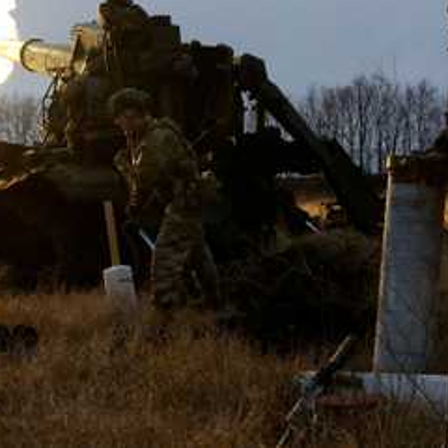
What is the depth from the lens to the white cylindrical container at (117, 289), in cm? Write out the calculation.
Edge pixels: (120, 264), (120, 309)
Real span parallel to the image plane ~ 36.7 cm
Apparent span = 309 - 264 = 45 px
Focal length ~ 980 px
Depth = focal length * real span / apparent span = 980 * 36.7 / 45 = 799.2 cm
